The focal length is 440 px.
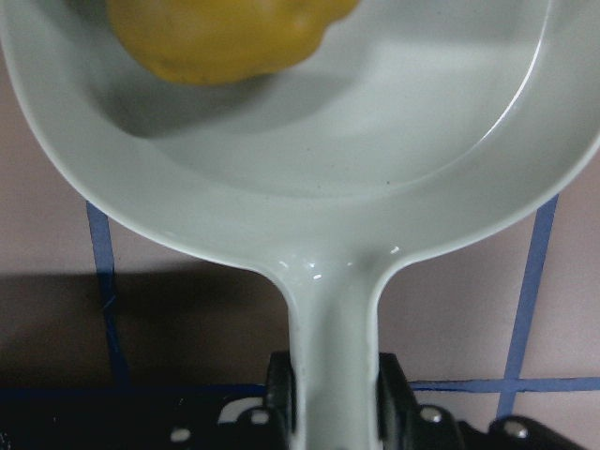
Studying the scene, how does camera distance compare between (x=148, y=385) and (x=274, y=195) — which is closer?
(x=274, y=195)

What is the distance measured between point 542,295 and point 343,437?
17.2 cm

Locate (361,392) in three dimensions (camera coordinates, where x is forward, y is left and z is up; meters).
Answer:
(0.141, -0.019, -0.054)

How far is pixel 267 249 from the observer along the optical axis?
0.156 m

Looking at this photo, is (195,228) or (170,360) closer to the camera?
(195,228)

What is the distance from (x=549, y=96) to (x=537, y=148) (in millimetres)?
24

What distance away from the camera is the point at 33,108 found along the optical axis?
13.9 centimetres

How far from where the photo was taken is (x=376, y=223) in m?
0.171

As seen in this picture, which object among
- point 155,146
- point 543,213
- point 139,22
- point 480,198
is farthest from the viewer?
point 543,213

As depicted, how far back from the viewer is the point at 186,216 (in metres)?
0.161

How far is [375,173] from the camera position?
7.66 inches

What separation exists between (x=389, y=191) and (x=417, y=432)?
109mm

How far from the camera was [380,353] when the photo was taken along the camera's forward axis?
0.507 feet

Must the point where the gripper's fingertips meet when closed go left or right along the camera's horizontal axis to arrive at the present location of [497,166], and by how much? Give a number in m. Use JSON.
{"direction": "right", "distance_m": 0.063}

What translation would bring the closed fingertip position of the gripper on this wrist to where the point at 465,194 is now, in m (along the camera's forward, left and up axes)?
(0.006, -0.050, 0.069)

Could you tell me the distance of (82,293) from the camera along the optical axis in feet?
0.799

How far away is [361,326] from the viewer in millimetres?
142

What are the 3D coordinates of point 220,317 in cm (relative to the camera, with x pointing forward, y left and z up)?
(25.1, 4.7, -5.3)

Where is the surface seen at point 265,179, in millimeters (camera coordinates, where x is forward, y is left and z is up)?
(195, 16, 20)

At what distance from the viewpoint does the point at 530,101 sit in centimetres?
17.2

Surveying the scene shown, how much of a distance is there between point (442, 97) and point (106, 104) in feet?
0.460

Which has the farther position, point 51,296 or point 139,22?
point 51,296

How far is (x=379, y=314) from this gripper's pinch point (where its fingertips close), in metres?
0.099

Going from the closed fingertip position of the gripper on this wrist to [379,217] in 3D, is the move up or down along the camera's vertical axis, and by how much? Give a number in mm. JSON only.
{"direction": "up", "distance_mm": 60}

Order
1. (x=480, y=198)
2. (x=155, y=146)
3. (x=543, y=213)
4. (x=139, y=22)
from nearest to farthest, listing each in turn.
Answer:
1. (x=139, y=22)
2. (x=480, y=198)
3. (x=155, y=146)
4. (x=543, y=213)

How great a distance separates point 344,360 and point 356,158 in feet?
0.300

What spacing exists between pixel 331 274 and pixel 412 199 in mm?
55
